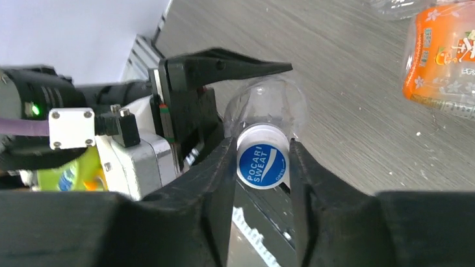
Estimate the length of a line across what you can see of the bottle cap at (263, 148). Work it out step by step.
Physical size ≈ 3.5 cm
Endpoints: (263, 124), (263, 189)
Size in pixels = 189 - 124 = 65 px
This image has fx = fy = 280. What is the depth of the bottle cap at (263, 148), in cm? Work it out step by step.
Distance = focal length × physical size / size in pixels = 280 × 3.5 / 65 = 15.1 cm
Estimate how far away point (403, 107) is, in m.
0.360
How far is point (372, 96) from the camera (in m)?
0.383
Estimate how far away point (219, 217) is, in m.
0.107
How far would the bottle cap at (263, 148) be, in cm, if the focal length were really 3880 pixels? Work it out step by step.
Distance = focal length × physical size / size in pixels = 3880 × 3.5 / 65 = 208.9 cm
